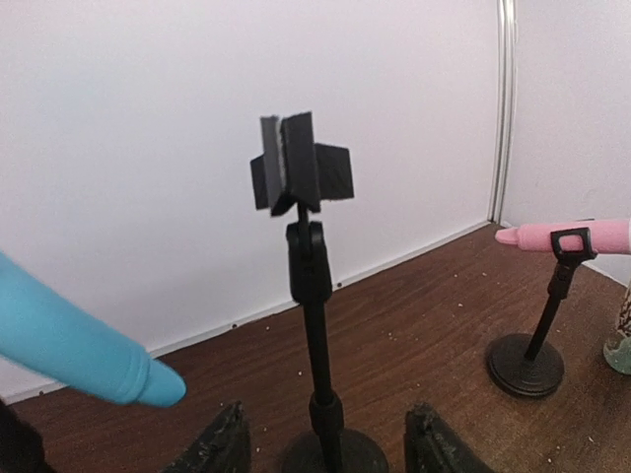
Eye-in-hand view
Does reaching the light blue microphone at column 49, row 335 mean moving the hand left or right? left
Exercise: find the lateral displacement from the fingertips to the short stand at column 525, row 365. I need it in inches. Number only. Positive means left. -10.1
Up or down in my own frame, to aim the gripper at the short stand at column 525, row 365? down
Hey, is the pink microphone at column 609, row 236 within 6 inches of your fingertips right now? No
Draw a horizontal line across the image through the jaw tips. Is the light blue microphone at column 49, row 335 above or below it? Above
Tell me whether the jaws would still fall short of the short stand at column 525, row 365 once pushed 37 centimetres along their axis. No
